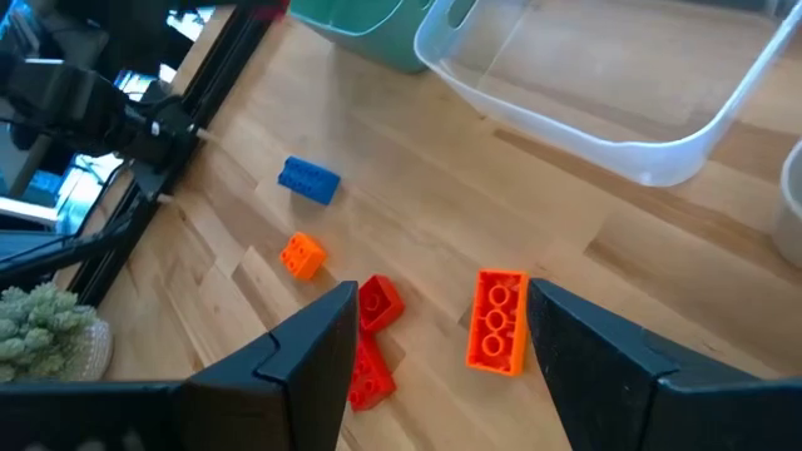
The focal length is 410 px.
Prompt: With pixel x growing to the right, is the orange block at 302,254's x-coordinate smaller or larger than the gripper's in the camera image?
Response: smaller

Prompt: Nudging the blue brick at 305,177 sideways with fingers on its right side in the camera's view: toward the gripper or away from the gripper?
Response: away from the gripper

